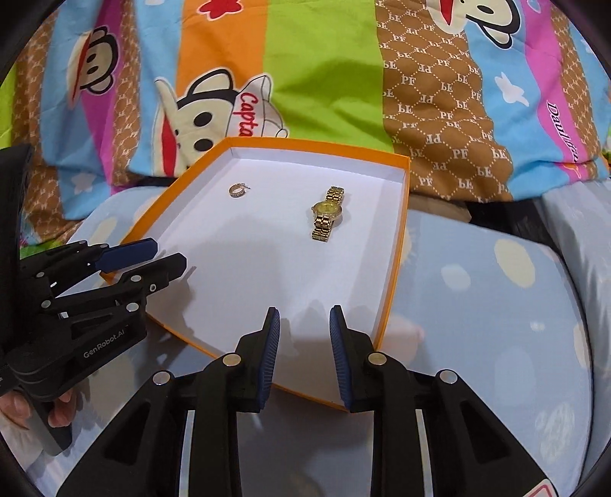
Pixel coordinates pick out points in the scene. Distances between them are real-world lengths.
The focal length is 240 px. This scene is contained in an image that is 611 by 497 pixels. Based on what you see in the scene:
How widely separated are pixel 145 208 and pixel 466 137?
37.0 cm

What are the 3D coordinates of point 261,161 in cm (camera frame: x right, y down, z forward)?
(-5.3, -11.0, 25.3)

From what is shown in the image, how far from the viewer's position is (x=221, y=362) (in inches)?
2.91

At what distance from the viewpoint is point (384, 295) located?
14.1cm

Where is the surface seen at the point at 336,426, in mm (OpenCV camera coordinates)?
(15, 87, 99)

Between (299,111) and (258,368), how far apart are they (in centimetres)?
28.1

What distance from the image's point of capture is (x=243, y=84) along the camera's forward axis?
9.42 inches

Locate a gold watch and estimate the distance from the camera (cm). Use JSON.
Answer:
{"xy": [326, 213], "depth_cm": 17.8}

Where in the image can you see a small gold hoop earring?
(238, 189)

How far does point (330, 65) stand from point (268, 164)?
14.4 centimetres

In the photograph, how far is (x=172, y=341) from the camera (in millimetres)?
132

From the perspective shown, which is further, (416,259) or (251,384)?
(416,259)

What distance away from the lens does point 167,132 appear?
0.877 ft

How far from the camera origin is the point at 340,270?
0.158 meters

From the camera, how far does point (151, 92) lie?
9.49 inches

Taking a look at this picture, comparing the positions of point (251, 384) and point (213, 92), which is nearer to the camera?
point (251, 384)

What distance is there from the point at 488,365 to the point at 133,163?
502mm

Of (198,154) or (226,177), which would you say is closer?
(226,177)

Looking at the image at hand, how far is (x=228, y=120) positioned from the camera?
264 millimetres
